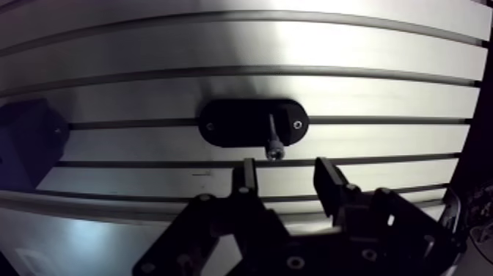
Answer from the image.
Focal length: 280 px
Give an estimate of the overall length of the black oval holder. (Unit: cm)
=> 10.5cm
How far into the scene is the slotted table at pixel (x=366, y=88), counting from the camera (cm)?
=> 25.1cm
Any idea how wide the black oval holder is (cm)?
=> 4.4cm
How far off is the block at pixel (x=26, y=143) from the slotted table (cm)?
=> 34.2cm
